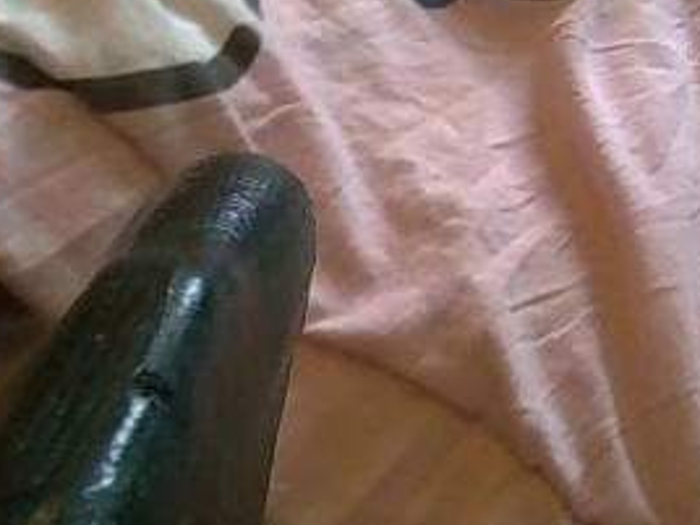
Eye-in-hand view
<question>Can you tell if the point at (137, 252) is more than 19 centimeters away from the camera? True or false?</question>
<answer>False</answer>
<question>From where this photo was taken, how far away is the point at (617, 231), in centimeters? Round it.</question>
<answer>I'd estimate 34 centimeters.</answer>
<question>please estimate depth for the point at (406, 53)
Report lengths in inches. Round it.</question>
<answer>15 inches.</answer>
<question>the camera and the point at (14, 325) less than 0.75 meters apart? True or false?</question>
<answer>True</answer>
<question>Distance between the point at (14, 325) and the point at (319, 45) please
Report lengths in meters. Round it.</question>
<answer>approx 0.14 meters</answer>
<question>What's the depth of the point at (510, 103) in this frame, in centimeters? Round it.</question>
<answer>I'd estimate 38 centimeters.</answer>
